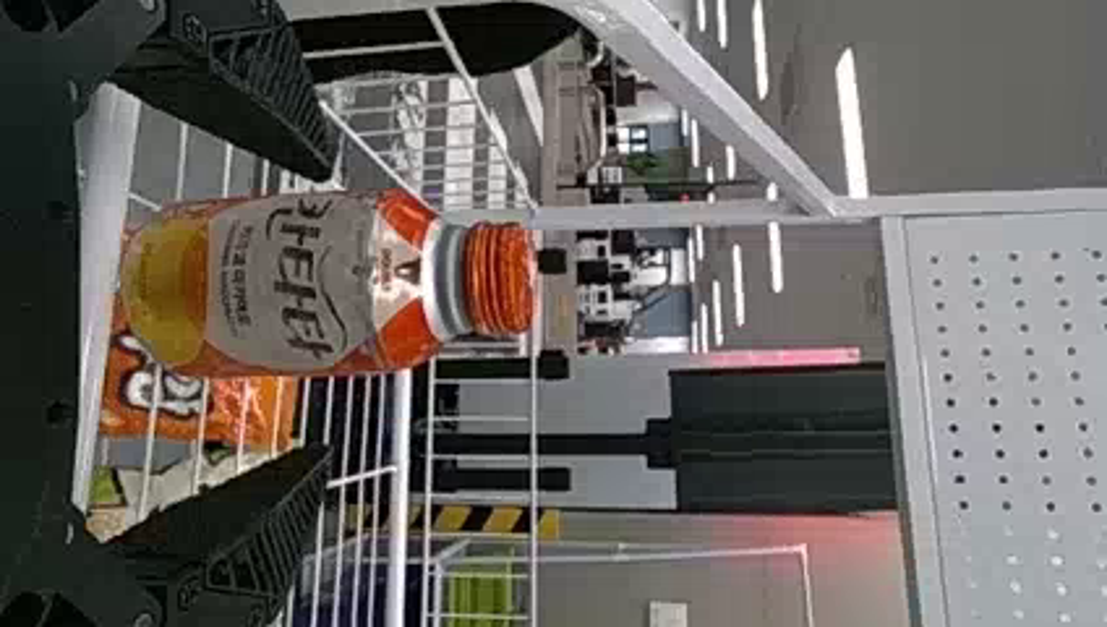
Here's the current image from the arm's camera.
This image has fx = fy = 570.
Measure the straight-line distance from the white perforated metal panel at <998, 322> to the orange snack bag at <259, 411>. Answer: 0.506 metres
